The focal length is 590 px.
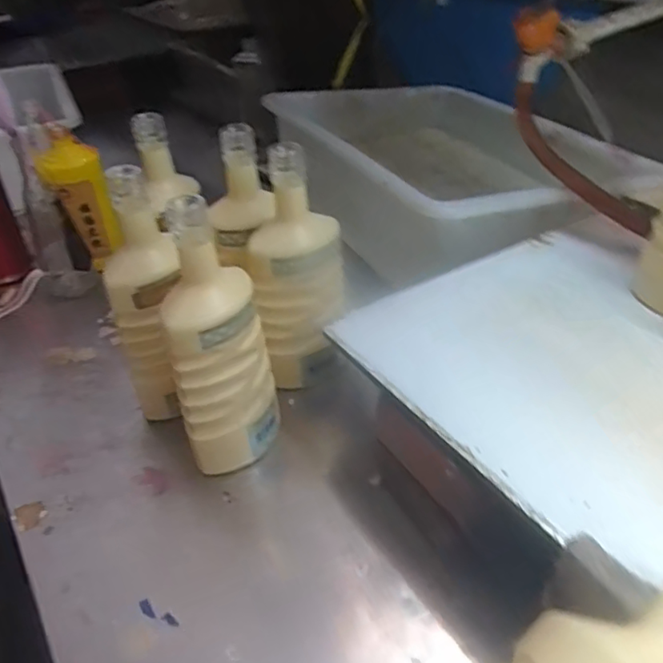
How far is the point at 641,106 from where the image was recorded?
95.3 cm

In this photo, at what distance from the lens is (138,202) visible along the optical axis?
491 mm

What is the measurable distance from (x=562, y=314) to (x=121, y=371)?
47.3 centimetres

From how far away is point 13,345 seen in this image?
2.298ft

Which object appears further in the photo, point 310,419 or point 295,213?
point 310,419

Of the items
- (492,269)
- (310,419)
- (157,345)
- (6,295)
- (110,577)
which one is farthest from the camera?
(6,295)

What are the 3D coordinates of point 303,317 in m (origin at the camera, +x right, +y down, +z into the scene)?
(-0.028, -0.014, 0.593)

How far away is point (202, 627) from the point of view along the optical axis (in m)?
0.440

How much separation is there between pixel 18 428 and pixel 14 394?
50 millimetres

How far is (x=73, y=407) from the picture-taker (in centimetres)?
62.6

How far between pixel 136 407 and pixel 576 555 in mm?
456

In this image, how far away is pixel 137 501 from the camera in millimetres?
528

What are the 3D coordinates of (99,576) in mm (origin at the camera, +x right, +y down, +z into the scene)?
(-187, 198, 473)

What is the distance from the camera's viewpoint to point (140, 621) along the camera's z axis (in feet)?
1.451

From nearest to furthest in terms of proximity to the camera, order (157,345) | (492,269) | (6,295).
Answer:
(157,345) < (492,269) < (6,295)

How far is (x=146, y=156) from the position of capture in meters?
0.580

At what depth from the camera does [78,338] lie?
2.329ft

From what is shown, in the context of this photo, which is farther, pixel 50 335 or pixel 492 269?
pixel 50 335

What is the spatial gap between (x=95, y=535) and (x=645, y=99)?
99.8 centimetres

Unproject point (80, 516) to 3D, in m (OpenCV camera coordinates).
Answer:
(-0.222, 0.164, 0.518)

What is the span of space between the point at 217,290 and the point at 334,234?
0.547 feet

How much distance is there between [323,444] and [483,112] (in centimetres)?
69.0

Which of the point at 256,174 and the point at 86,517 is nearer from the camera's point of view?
the point at 86,517
